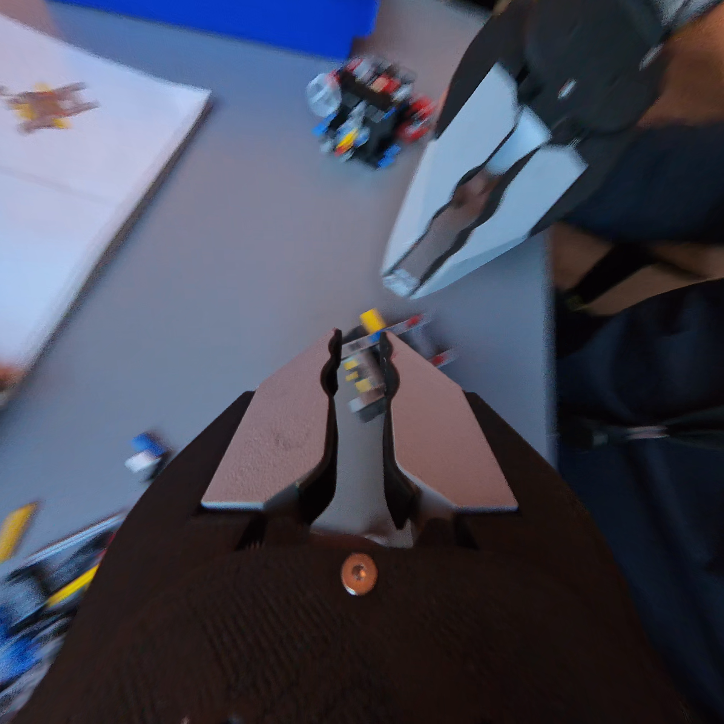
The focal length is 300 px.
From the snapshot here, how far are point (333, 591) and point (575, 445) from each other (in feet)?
0.890

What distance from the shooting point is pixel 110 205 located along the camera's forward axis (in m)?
0.206

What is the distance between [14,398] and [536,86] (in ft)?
1.008

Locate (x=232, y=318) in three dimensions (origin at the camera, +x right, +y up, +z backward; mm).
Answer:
(-87, 29, -204)

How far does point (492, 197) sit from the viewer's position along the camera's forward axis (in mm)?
160

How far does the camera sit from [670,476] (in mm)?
203

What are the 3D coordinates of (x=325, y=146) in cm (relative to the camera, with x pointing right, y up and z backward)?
(-3.1, 18.4, -25.8)

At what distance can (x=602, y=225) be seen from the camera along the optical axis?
317 millimetres

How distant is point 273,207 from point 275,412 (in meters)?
0.211

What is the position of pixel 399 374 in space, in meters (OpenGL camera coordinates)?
(0.013, -0.004, -0.102)

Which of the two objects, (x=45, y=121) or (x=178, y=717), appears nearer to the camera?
(x=178, y=717)

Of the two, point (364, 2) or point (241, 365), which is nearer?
point (241, 365)

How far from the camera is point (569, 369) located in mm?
288

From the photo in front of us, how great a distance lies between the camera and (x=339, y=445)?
192 mm

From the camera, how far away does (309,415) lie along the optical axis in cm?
8.6

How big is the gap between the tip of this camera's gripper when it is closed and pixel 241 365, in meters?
0.089

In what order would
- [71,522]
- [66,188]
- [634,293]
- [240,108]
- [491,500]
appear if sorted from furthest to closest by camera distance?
[634,293] → [240,108] → [66,188] → [71,522] → [491,500]

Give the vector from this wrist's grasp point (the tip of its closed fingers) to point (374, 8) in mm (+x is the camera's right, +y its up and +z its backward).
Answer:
(12, 311, -128)

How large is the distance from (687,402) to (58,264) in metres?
0.419

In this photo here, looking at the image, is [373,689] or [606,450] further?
[606,450]

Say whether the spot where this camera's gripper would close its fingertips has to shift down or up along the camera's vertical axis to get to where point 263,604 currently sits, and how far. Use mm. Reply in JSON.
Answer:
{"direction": "down", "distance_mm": 52}

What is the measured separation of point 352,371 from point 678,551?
240mm

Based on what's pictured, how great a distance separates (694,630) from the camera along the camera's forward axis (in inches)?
7.47

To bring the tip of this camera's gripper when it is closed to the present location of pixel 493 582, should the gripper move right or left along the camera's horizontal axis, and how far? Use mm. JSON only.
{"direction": "right", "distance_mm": 21}

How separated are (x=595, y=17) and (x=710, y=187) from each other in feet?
0.776

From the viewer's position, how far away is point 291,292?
0.721ft

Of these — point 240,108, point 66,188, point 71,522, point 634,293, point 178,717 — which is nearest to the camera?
point 178,717
